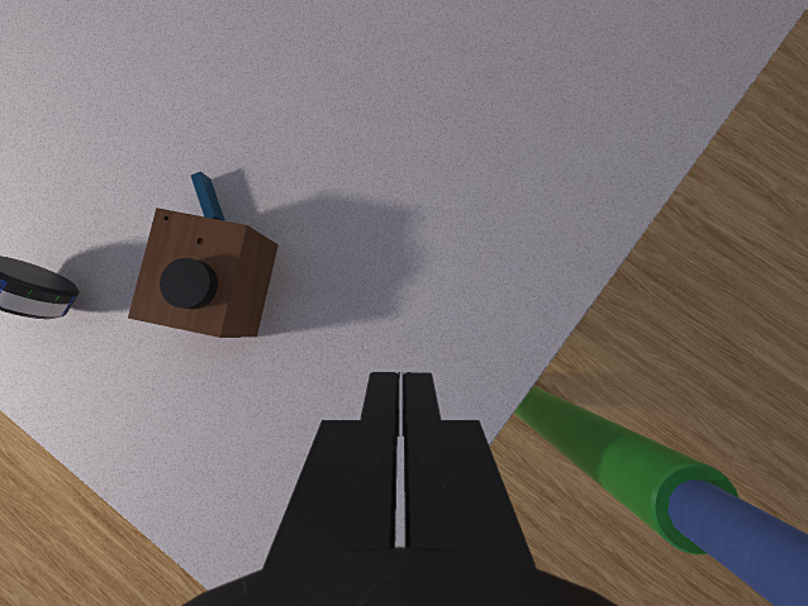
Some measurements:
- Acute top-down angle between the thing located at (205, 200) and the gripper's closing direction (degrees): 69 deg
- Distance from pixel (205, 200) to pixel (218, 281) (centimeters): 12.5 centimetres
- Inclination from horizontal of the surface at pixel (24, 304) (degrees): 56 deg
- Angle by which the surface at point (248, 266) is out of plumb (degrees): 0 deg
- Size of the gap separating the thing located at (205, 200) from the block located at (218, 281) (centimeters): 0.7 centimetres
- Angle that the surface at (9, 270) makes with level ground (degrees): 88 deg
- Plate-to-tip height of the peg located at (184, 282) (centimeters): 1.4 centimetres
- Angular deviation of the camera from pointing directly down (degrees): 5 deg
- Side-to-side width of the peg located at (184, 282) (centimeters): 4.6 centimetres
